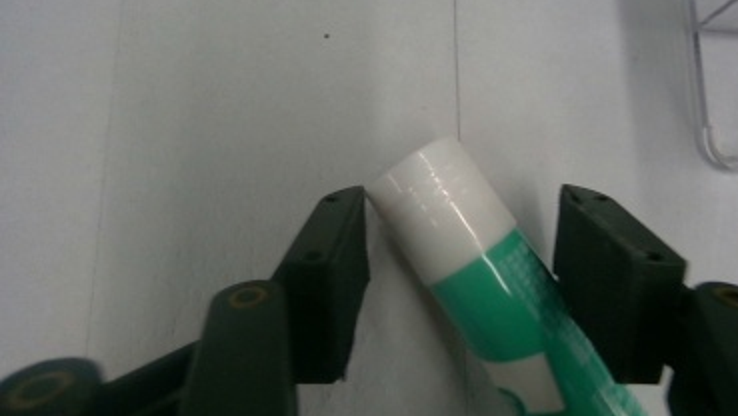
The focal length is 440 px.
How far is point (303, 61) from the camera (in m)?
0.118
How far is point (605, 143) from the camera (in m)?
0.122
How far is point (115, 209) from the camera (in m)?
0.110
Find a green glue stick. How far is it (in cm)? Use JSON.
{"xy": [449, 221], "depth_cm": 9.1}
